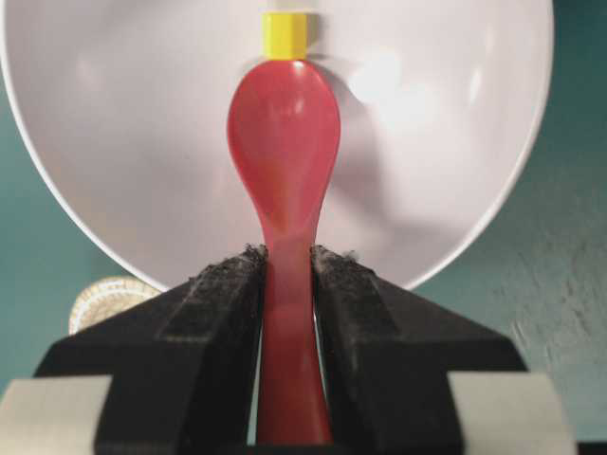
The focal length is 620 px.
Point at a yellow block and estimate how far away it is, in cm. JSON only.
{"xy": [284, 35], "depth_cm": 20.9}
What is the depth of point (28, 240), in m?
0.287
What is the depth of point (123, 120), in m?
0.217
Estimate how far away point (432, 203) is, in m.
0.189
